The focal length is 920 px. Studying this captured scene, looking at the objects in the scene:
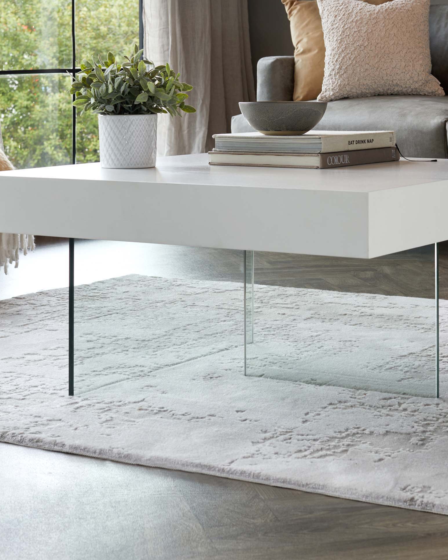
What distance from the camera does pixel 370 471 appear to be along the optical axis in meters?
1.44

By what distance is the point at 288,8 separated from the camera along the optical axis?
165 inches

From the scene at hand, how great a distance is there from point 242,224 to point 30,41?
3544 millimetres

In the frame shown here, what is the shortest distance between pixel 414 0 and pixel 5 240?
2093 mm

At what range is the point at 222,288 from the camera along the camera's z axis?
6.77 feet

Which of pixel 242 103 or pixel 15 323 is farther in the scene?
pixel 15 323

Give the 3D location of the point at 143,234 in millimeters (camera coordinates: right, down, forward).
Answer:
(-136, -77, 1556)

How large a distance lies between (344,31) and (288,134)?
6.77 feet

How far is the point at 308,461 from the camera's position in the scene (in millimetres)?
1486

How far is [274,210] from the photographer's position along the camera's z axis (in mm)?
1410

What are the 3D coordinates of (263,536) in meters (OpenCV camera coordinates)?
(0.05, 0.35, 1.25)

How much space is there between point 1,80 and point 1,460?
11.3 feet

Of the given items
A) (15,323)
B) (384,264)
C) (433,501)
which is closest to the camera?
(433,501)

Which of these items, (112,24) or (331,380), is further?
(112,24)

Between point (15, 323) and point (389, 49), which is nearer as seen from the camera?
point (15, 323)

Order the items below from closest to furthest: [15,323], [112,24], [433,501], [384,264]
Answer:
[433,501] < [384,264] < [15,323] < [112,24]

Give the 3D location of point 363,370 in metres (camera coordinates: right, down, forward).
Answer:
(0.29, 0.19, 1.91)

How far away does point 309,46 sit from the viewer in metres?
3.96

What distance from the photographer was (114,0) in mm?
4953

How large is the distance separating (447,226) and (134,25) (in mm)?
3882

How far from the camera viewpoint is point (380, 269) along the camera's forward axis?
5.93ft

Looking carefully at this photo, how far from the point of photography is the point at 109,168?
1.83 m

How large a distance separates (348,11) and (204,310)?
222 centimetres
